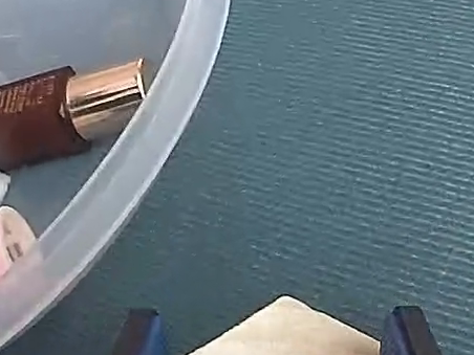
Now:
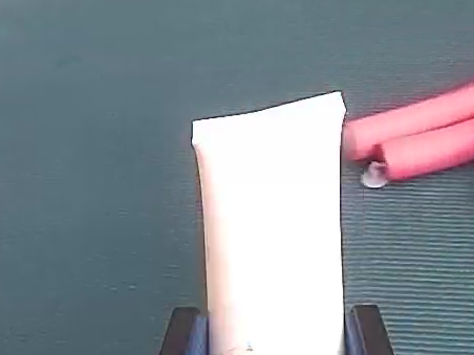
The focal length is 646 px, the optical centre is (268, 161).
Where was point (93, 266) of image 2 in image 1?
out of view
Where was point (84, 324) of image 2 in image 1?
[450, 60]
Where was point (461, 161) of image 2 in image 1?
out of view
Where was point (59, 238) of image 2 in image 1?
out of view
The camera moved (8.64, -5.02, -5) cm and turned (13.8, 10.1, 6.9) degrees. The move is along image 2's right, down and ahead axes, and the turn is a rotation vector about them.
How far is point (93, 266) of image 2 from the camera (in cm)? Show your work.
Match in image 1: out of view, so can't triangulate
Depth ~ 24.9 cm
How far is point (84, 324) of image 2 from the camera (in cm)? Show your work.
Match in image 1: (450, 60)
Lens distortion: too large to triangulate
Depth ~ 22.8 cm
